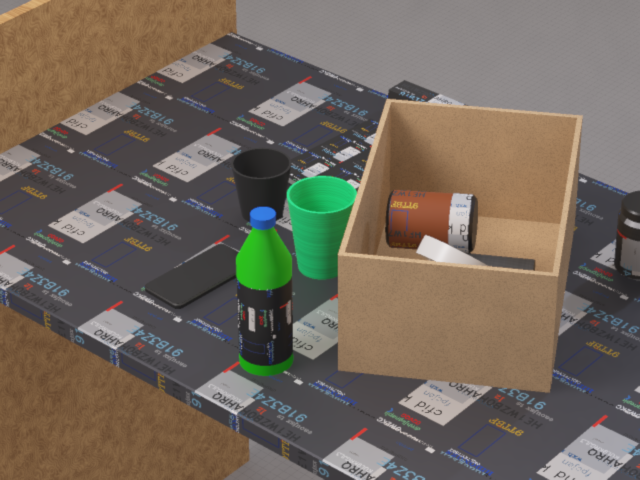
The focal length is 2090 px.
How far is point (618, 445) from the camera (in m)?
2.44
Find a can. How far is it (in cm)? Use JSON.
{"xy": [431, 219], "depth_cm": 261.9}
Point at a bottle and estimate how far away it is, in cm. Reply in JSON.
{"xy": [264, 298], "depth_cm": 249.5}
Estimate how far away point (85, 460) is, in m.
3.42
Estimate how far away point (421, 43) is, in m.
5.14
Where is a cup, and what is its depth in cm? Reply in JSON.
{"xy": [319, 222], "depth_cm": 267.0}
